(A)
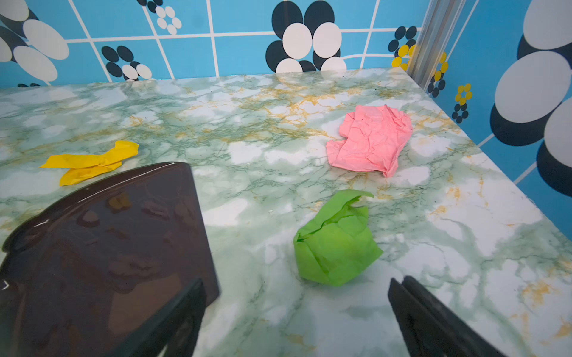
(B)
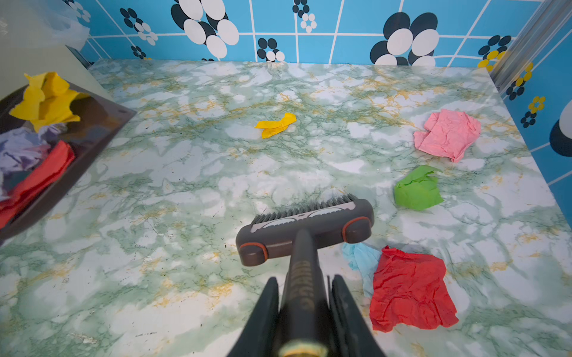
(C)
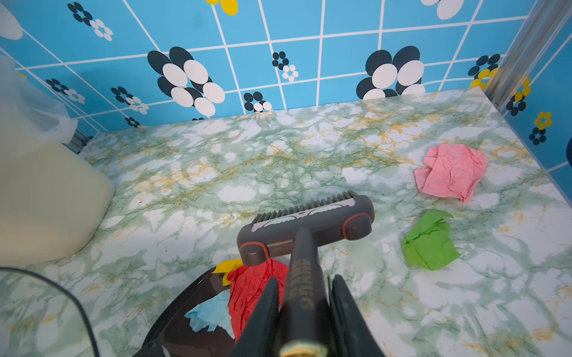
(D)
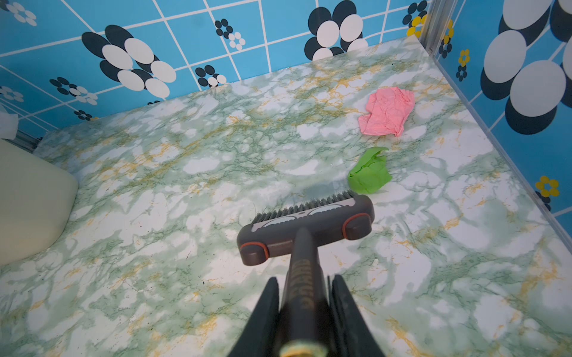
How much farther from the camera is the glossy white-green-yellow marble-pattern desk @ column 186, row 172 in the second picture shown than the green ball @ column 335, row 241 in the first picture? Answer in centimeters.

22.3 centimeters

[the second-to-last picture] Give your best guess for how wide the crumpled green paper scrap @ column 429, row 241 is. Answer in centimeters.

6.6 centimeters

